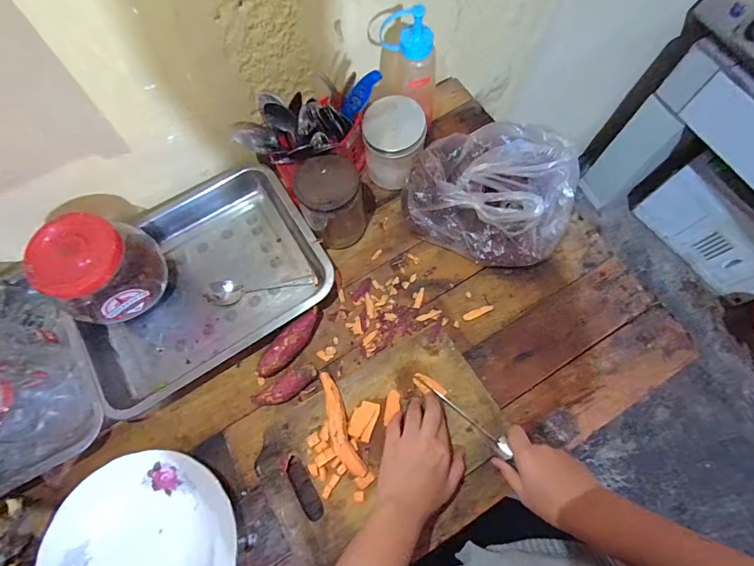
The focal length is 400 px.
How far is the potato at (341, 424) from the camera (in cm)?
49.5
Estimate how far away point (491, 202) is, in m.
0.513
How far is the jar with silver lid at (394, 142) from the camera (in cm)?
58.8
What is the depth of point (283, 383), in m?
0.513
